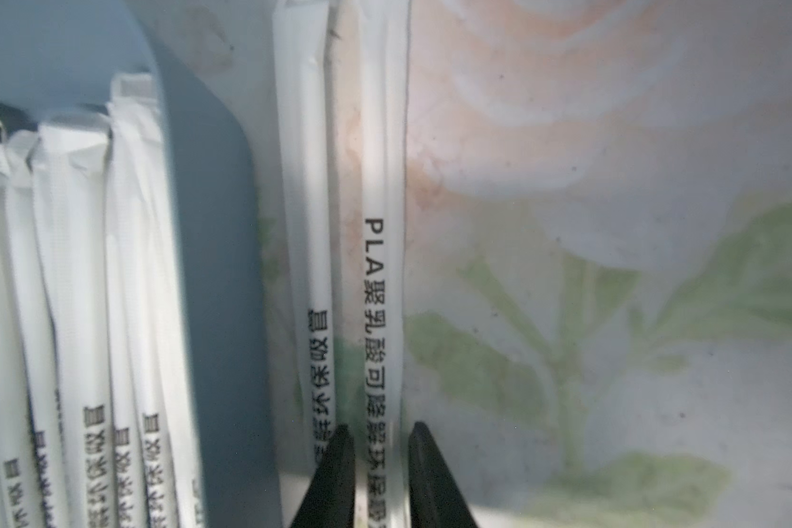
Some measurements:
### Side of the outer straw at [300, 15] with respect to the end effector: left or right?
left

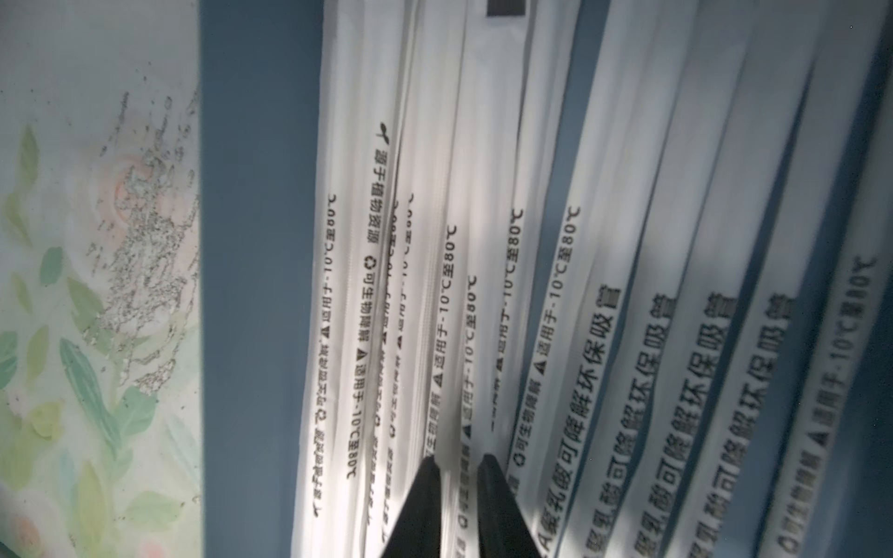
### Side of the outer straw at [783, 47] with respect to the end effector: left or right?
right

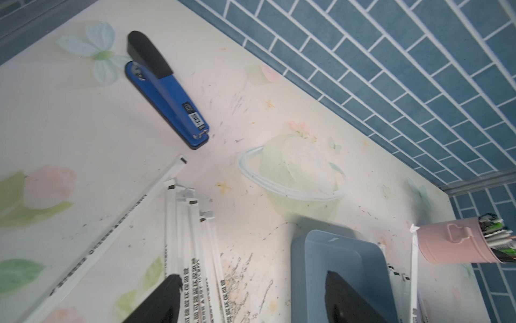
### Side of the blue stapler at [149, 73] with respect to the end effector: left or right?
left

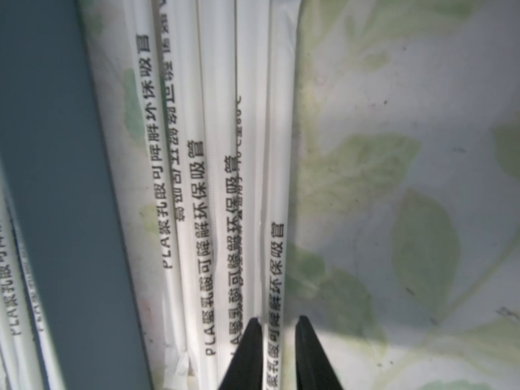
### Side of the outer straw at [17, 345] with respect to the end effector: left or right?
left

